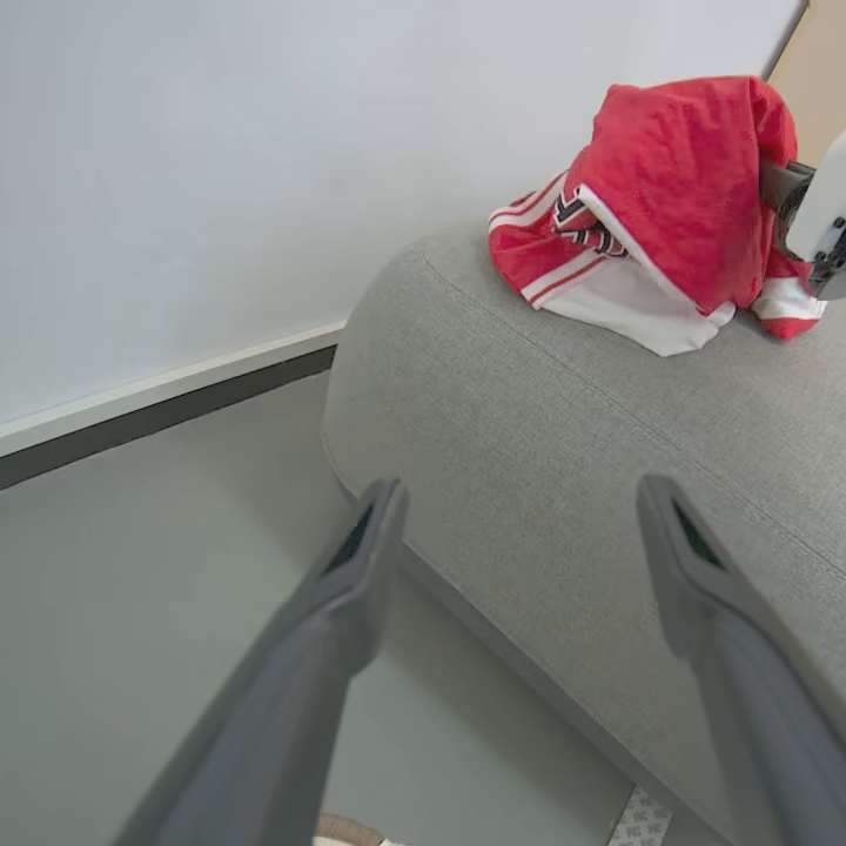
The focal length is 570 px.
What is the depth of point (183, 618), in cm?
49.8
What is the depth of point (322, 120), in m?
0.555
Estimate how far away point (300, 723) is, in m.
0.065
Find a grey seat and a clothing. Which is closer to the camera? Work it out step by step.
Grey seat: at (695, 388), depth: about 38.3 cm
Clothing: at (684, 178), depth: about 34.3 cm
Comparison: 34.3 < 38.3
Closer to the camera: clothing
